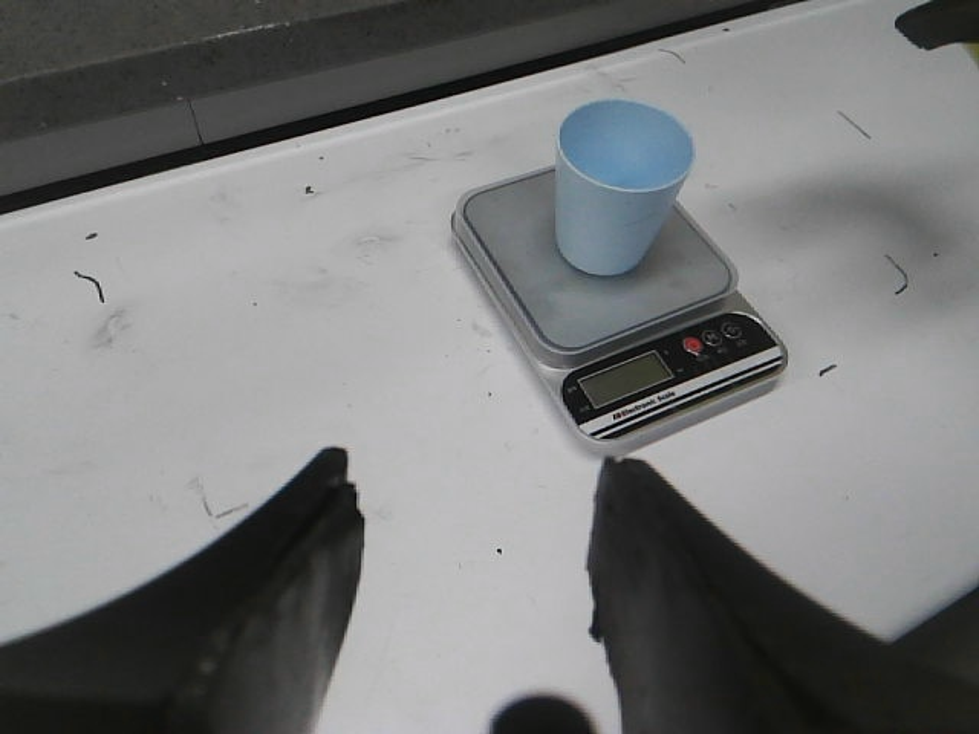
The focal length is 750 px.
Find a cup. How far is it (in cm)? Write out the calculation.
Pixel: (623, 149)
Edge pixels: (624, 100), (624, 271)
Size in the image = 271 - 100 = 171 px
Real size ≈ 9.9 cm
Distance from the camera = focal length * real size / size in the image = 750 * 9.9 / 171 = 43.4 cm
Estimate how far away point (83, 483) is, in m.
0.403
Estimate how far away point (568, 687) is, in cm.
35.4
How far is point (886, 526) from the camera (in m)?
0.411
